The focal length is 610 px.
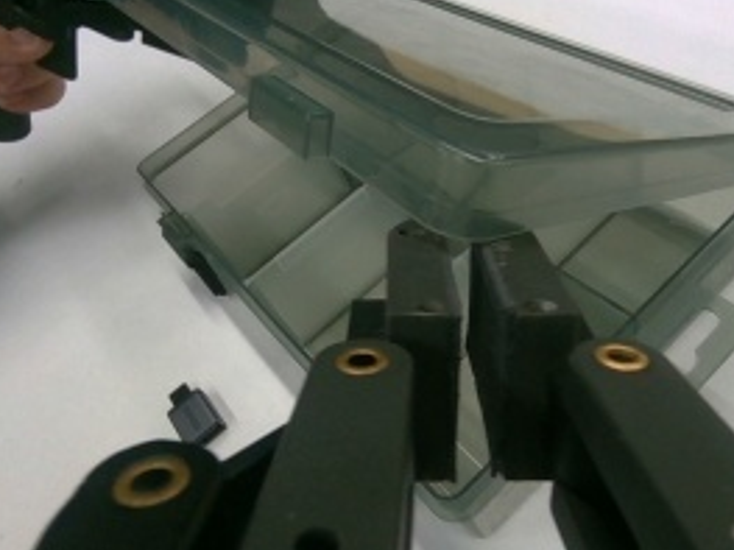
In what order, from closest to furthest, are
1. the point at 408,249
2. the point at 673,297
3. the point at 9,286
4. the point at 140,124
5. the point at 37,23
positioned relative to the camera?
1. the point at 408,249
2. the point at 673,297
3. the point at 37,23
4. the point at 9,286
5. the point at 140,124

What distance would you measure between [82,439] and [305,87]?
179 millimetres

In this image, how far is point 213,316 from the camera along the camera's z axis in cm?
24.9

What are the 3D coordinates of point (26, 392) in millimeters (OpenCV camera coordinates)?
(-140, 49, 260)

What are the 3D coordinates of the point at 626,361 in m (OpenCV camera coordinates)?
(0.032, 0.011, 0.073)

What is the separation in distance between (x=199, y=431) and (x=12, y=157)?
0.272 m

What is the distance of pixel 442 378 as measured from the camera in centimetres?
8.1

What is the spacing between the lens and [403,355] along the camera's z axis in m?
0.077

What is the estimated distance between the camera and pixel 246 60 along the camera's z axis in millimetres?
142

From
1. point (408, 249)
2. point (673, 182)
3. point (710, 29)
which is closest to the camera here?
point (408, 249)

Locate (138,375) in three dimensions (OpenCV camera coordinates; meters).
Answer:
(-0.089, 0.039, 0.244)

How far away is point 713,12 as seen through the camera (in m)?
0.258

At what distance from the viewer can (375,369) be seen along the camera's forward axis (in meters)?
0.074

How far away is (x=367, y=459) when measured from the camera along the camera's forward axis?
6.0 centimetres

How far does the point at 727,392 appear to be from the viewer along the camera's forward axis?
0.164 m

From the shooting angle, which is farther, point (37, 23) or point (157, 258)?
point (157, 258)

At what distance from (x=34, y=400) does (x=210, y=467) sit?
22.8 cm

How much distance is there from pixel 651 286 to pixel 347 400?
15.5 cm

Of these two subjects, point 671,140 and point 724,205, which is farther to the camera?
point 724,205

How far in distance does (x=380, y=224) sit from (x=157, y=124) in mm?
200

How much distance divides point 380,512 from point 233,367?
0.604ft

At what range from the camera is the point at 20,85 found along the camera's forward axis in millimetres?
274
